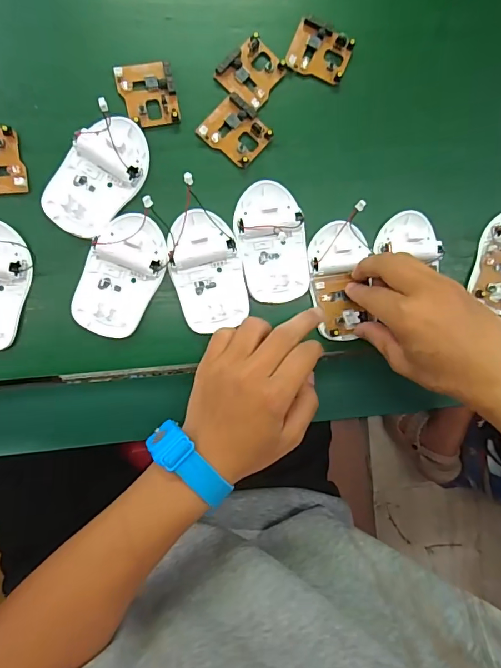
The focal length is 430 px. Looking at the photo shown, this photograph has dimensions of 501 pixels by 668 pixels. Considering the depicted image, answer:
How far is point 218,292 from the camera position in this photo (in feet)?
1.17

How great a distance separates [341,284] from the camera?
36.3cm

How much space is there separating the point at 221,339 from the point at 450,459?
2.983 feet

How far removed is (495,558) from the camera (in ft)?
4.12

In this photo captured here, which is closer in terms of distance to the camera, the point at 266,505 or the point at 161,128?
the point at 161,128

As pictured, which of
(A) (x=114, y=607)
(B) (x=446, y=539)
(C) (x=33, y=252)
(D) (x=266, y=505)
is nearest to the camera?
(A) (x=114, y=607)

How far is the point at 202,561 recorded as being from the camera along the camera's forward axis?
0.39 meters

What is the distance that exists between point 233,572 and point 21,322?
26.6cm

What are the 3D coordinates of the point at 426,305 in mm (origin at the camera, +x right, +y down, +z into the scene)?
(113, -18, 280)

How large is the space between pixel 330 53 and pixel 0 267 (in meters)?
0.32

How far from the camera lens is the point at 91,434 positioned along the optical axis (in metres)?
0.39

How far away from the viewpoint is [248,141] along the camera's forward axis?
36.4cm

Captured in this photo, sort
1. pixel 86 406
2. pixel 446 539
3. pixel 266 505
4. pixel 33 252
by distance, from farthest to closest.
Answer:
pixel 446 539 > pixel 266 505 > pixel 86 406 > pixel 33 252

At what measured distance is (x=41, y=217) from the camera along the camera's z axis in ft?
1.12

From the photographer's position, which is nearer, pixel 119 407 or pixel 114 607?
pixel 114 607

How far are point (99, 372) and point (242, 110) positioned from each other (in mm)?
243

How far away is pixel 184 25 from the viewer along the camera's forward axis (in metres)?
0.36

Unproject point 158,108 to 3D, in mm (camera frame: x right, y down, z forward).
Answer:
(-75, -183, 353)

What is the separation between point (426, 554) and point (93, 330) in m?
1.24

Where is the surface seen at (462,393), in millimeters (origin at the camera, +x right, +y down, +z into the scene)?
(139, 39, 284)

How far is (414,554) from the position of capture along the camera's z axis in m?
1.21

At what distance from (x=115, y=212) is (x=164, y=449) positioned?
19.0 cm

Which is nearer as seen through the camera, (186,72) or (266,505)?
(186,72)
